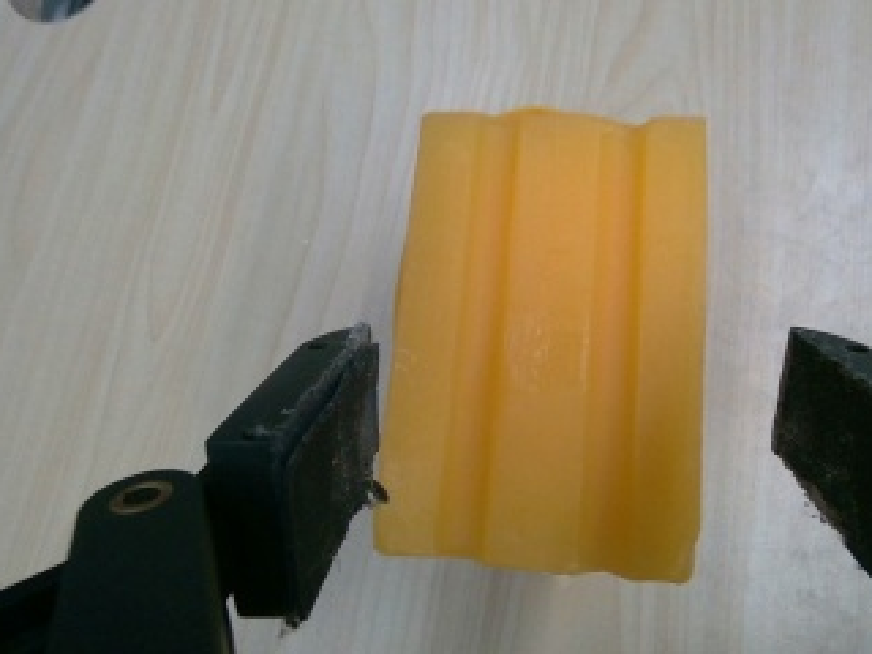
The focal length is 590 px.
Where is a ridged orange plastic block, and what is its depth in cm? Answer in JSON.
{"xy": [540, 472], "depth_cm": 12.7}
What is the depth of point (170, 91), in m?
0.253
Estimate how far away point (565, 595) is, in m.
0.201
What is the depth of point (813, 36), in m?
0.237
